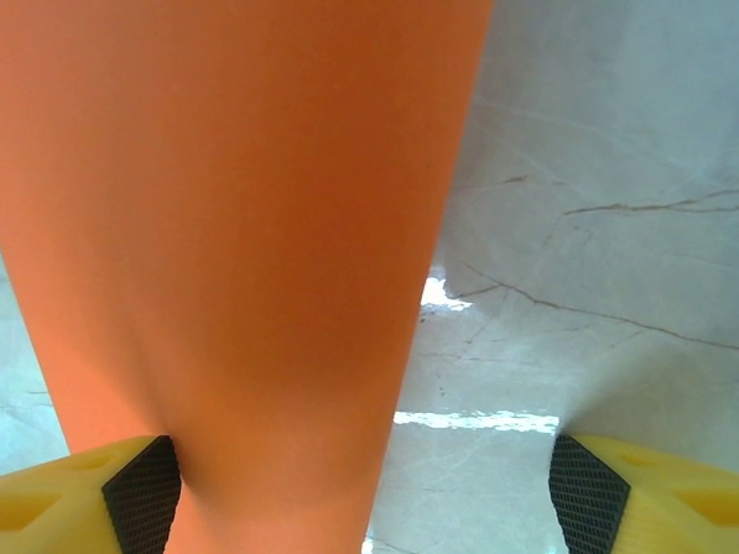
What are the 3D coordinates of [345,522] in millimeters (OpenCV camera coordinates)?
(-6, 59, 116)

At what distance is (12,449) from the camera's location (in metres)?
0.142

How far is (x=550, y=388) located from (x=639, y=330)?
0.018 m

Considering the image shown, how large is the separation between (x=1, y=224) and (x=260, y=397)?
6.1 centimetres

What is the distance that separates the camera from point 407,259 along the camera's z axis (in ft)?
0.250

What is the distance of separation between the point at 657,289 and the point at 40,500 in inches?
3.72

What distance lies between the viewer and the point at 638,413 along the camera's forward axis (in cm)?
8.4

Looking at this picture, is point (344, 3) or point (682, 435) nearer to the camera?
point (344, 3)

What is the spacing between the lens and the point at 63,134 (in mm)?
76

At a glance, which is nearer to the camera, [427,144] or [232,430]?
[427,144]

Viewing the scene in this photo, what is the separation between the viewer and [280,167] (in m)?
0.070

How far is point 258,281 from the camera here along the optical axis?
8.1 cm

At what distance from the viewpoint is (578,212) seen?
6.8 centimetres

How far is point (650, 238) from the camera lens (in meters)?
0.068

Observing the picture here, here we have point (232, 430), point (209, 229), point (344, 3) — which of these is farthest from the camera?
point (232, 430)

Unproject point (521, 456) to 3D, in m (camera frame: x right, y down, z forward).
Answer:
(0.030, 0.036, 0.096)

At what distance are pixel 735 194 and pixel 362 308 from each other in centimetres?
5.4

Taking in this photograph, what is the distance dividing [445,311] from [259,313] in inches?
1.25

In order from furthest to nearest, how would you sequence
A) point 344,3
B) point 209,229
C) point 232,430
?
point 232,430 > point 209,229 > point 344,3

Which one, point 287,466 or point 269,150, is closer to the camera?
point 269,150

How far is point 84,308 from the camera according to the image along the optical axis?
95mm

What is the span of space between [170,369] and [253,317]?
24 mm

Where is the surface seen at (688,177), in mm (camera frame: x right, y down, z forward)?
(41, -13, 63)
